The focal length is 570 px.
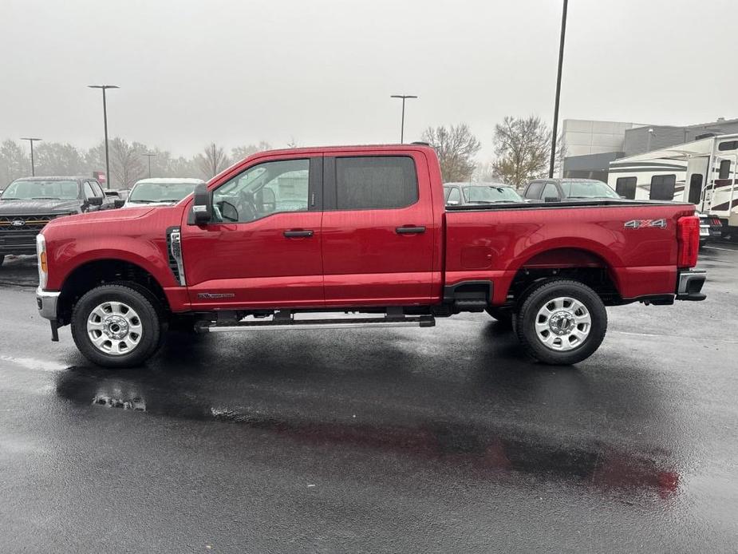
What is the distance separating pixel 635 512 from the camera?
10.3 feet

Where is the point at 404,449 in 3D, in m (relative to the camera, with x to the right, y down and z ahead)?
(0.25, 1.18, 3.88)

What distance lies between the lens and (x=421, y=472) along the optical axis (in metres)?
3.58

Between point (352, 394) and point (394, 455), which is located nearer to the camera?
point (394, 455)

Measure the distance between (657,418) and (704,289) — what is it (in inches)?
276

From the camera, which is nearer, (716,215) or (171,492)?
(171,492)

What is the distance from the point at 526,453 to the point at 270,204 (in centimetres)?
315

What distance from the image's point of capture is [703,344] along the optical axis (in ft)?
21.7

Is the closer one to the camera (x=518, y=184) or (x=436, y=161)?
(x=436, y=161)

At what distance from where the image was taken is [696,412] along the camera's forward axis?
15.0 ft

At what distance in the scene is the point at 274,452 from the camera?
3840 mm

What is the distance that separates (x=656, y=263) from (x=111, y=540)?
5048 mm

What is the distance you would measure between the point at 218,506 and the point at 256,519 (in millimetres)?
268

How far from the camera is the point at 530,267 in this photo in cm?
558

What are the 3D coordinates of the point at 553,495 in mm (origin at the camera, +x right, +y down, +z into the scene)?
(1081, 1279, 3314)

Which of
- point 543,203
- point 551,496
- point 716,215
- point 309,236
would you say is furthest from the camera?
point 716,215

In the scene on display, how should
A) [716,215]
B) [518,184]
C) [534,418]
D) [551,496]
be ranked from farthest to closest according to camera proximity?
[518,184] > [716,215] > [534,418] > [551,496]

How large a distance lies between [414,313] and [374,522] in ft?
9.55

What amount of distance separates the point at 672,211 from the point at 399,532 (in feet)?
13.6

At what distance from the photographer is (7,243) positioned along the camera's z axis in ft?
37.8

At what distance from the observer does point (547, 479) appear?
3496mm

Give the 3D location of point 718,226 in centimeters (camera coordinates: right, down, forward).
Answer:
(1006, -146, 1628)

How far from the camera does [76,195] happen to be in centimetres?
1312
